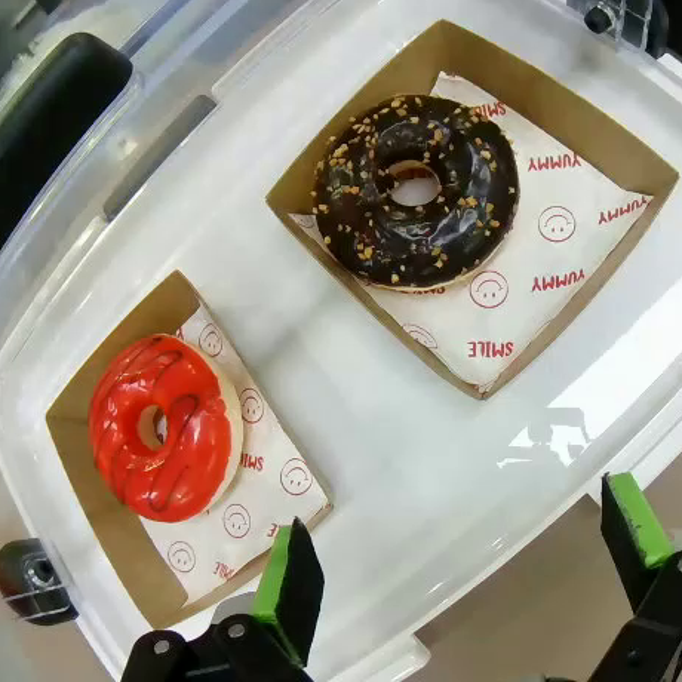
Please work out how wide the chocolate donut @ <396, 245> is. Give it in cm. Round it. 9 cm
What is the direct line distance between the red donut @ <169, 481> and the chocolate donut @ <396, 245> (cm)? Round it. 16 cm
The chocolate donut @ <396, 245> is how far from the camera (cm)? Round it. 22 cm
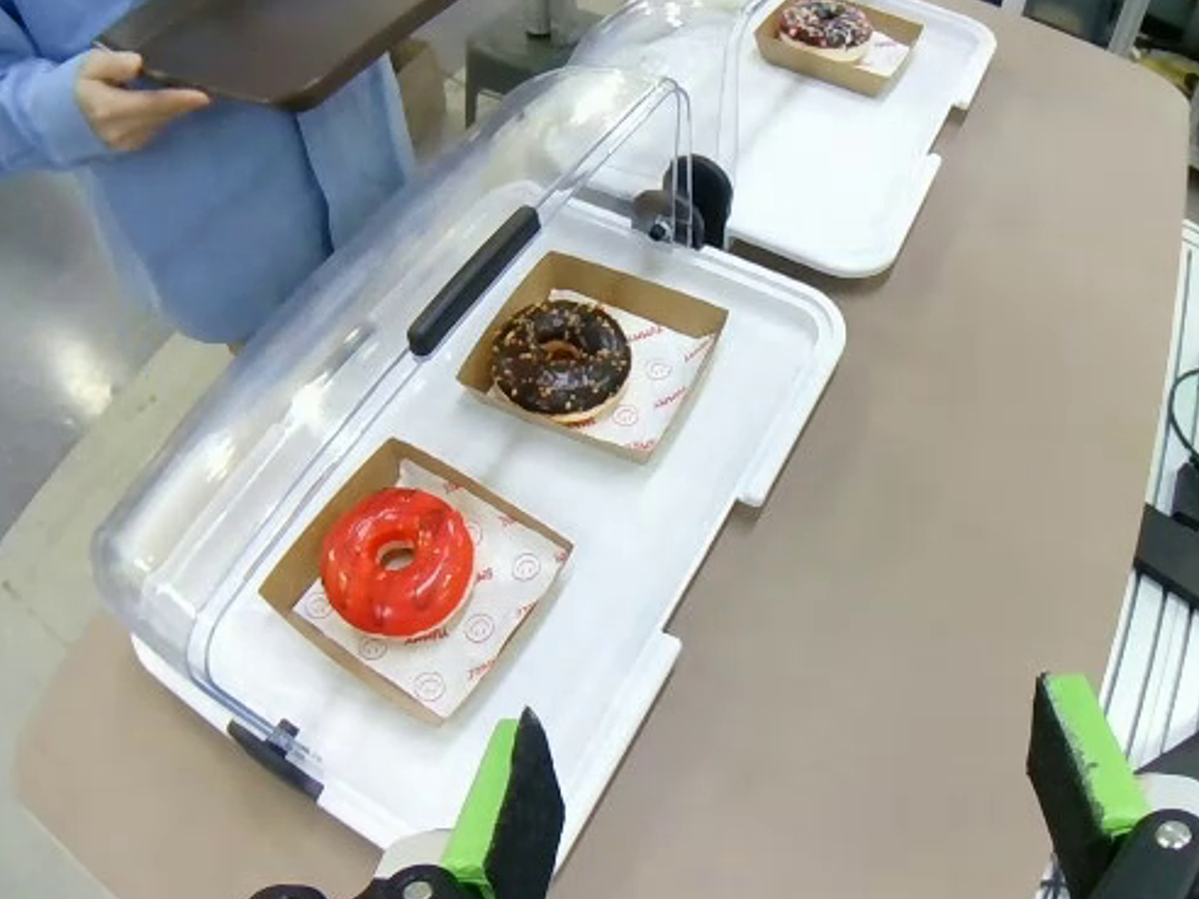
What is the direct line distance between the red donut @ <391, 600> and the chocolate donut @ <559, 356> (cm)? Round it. 20 cm
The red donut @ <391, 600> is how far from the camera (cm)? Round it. 47 cm
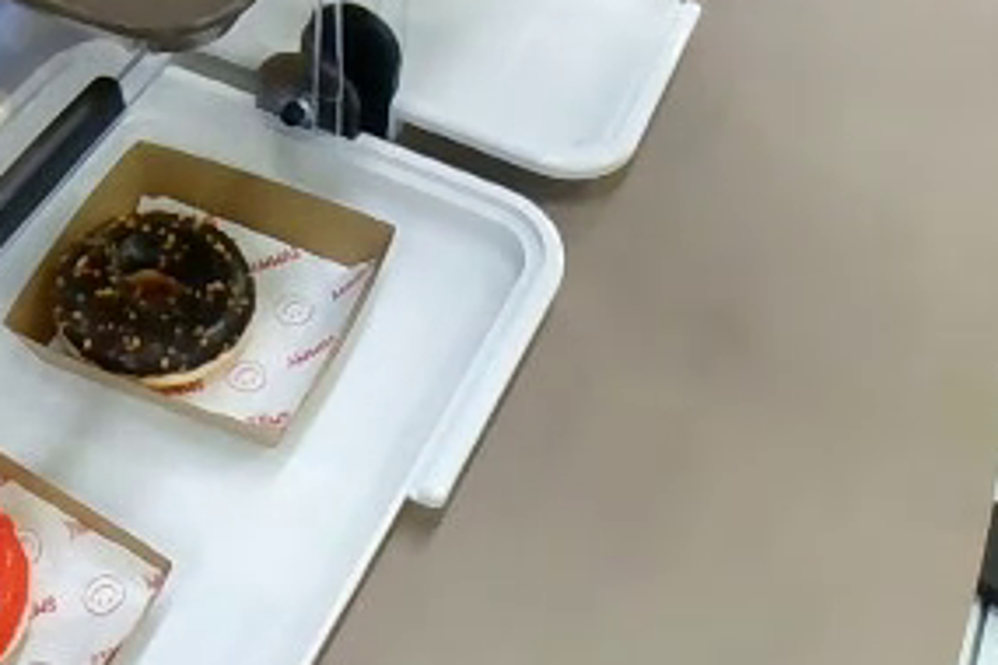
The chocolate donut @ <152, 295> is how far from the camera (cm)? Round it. 57 cm
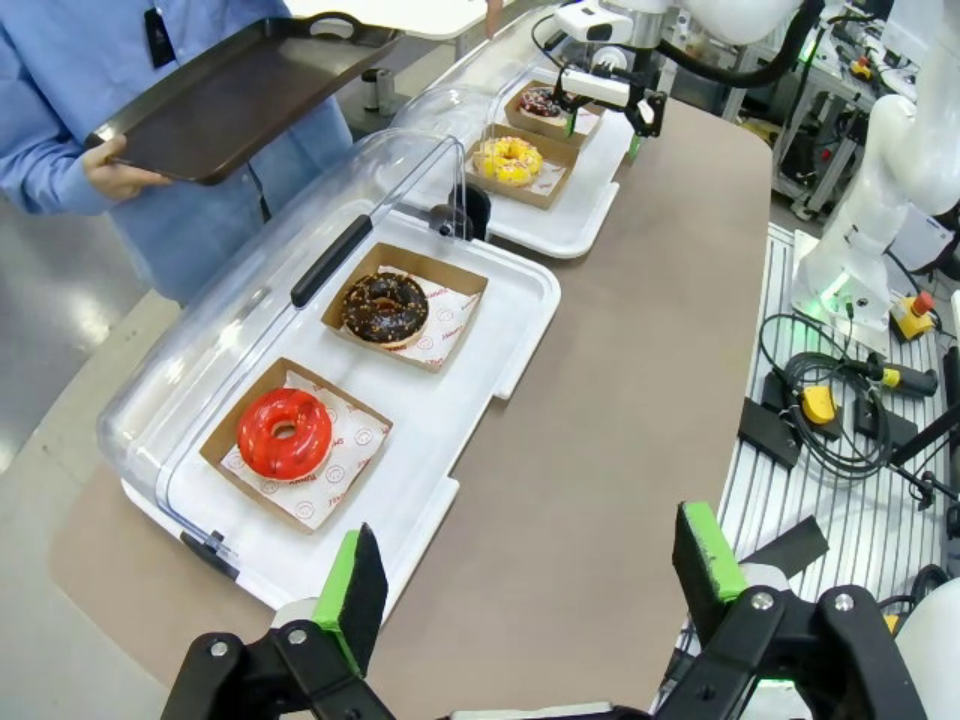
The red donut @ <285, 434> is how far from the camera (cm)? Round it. 49 cm
